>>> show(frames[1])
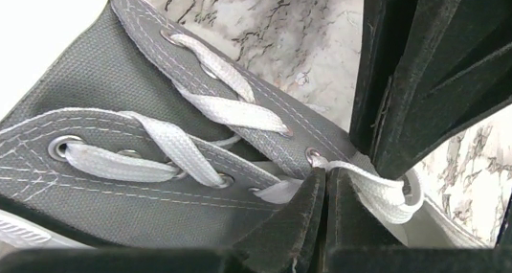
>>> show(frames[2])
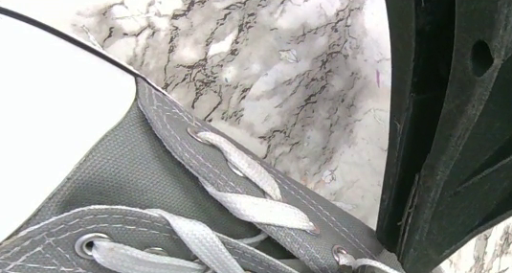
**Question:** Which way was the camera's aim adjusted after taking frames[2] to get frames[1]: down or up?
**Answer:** Down.

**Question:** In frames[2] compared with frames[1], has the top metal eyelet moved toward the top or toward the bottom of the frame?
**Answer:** Toward the bottom.

